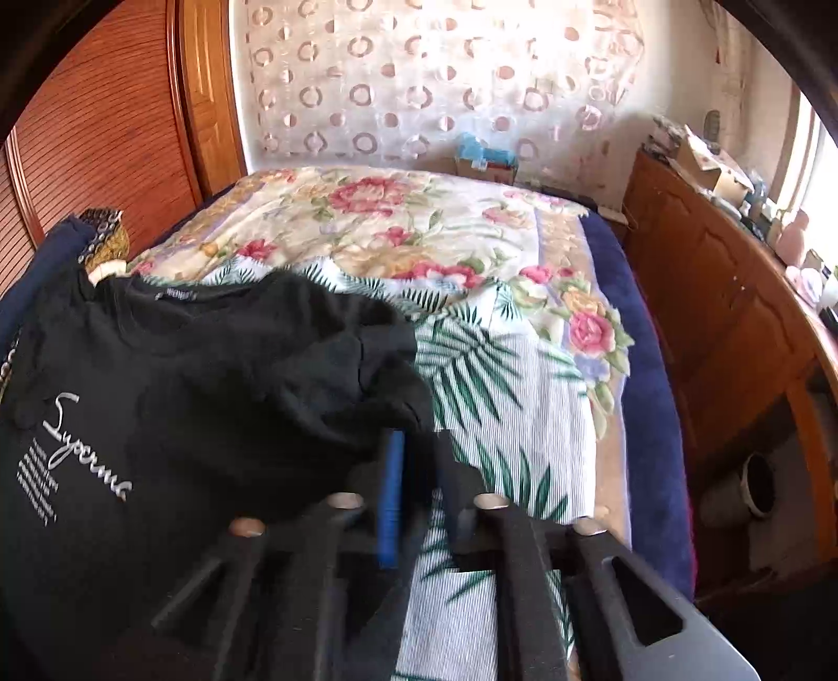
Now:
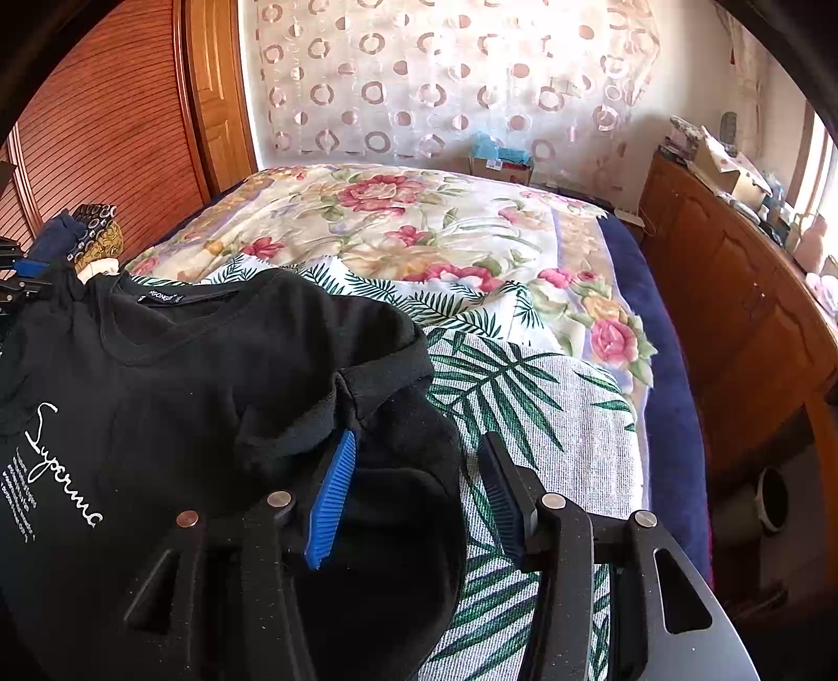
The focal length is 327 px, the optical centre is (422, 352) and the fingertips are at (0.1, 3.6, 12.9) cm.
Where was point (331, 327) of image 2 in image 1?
[335, 319]
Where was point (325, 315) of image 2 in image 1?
[329, 308]
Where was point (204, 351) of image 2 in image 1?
[223, 340]
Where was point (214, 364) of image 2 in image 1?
[233, 351]
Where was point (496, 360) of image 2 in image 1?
[469, 341]
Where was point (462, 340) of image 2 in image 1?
[441, 325]
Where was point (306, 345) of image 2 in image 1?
[315, 334]
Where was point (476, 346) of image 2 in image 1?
[452, 330]
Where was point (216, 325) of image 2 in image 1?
[231, 318]
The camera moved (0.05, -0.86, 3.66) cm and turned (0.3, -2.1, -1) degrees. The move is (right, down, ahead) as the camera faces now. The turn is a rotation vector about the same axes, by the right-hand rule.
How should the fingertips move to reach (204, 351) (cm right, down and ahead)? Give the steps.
In image 1: (223, 340)
Lens distortion: too large to triangulate
Depth by eye ~ 13.9 cm
Right of the camera ~ -11.1 cm
Down from the camera ~ 0.0 cm
From the fingertips = (right, down, depth) - fingertips = (-11.1, 0.0, 13.9) - (0.1, 3.6, 12.9) = (-11.2, -3.6, 1.0) cm
Between the fingers? no
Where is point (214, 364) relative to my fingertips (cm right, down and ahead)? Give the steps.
In image 1: (233, 351)
Lens distortion: too large to triangulate
Depth by eye ~ 13.7 cm
Right of the camera ~ -10.2 cm
Down from the camera ~ 0.6 cm
From the fingertips = (right, down, depth) - fingertips = (-10.2, 0.6, 13.7) - (0.1, 3.6, 12.9) = (-10.3, -3.0, 0.8) cm
Between the fingers? no
